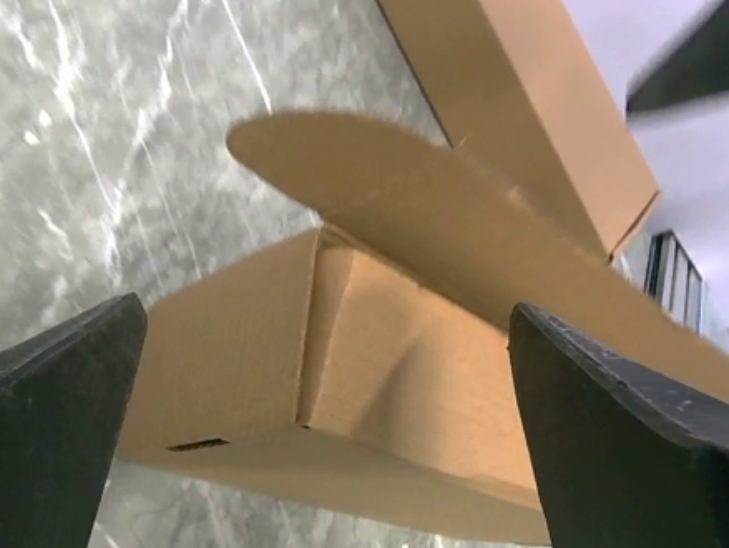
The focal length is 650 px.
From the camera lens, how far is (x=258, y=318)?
175 millimetres

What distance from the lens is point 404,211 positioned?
0.165m

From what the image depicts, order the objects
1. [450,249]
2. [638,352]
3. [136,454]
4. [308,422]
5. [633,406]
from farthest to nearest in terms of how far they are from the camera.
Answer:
[638,352] > [136,454] > [450,249] > [308,422] > [633,406]

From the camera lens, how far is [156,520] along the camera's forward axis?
0.216 meters

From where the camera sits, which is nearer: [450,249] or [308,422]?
[308,422]

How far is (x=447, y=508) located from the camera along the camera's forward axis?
22.7 cm

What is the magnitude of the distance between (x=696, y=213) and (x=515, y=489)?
0.628 metres

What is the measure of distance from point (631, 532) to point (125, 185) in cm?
21.6

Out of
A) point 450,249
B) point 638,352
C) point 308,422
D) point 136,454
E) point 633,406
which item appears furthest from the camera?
point 638,352

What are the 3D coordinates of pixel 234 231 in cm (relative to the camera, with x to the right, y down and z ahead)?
(-5.6, -1.8, 28.0)

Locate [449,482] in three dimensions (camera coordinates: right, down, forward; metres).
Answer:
(0.024, 0.058, 0.185)

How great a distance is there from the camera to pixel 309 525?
0.259 metres

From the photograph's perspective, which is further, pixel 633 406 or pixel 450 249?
pixel 450 249

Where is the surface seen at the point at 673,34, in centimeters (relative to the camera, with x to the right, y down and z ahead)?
(30.2, -23.5, 62.7)

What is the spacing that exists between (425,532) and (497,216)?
0.629 feet

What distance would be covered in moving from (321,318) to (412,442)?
0.041m

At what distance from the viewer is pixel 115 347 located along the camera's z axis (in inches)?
5.25

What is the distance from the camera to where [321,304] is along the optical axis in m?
0.162

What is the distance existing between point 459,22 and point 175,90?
212mm

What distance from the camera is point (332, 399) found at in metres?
0.155

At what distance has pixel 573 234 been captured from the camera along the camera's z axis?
423mm

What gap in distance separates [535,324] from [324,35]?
0.297 metres

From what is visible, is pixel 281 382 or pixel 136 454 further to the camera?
pixel 136 454
